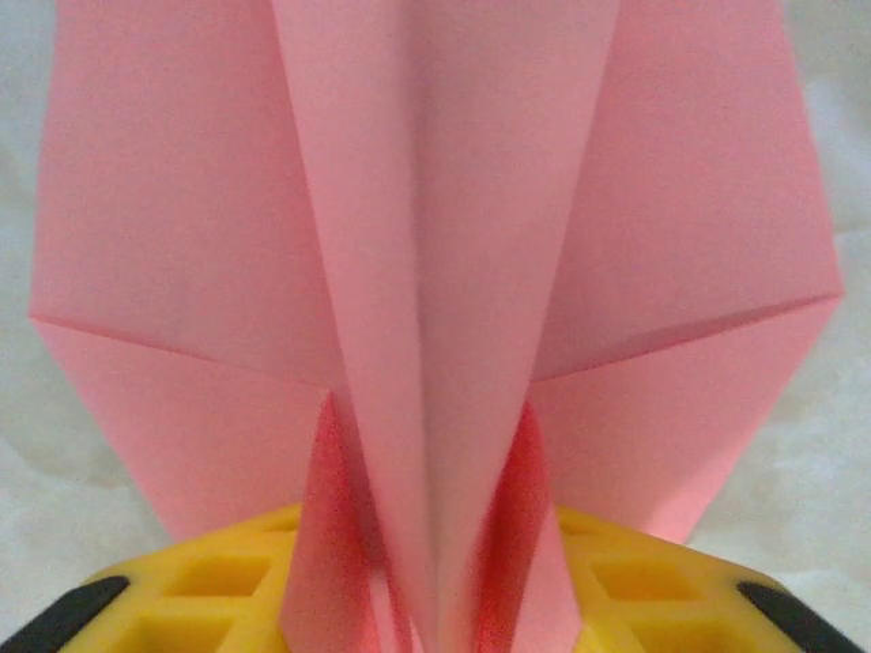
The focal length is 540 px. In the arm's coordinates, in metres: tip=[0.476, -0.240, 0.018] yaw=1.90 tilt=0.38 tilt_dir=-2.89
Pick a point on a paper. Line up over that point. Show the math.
Paper: at (487, 204)
Spot straight below the gripper: (431, 526)
Error right in the image ≈ 0.008 m
Error up in the image ≈ 0.054 m
Image right, in the arm's axes = (cos(yaw), sin(yaw)) = (cos(1.90), sin(1.90)) = (-0.323, 0.946)
Image up, in the arm's axes = (-sin(yaw), cos(yaw)) = (-0.946, -0.323)
Move = error right × image right + error up × image up = 0.008 × (-0.323, 0.946) + 0.054 × (-0.946, -0.323) = (-0.054, -0.010) m
Target = tip + move = (0.476, -0.240) + (-0.054, -0.010) = (0.422, -0.250) m
Distance to move = √((-0.054)² + (-0.010)²) = 0.055 m
Lined up already (within 0.02 m)? 0.055 ≥ 0.02, so no
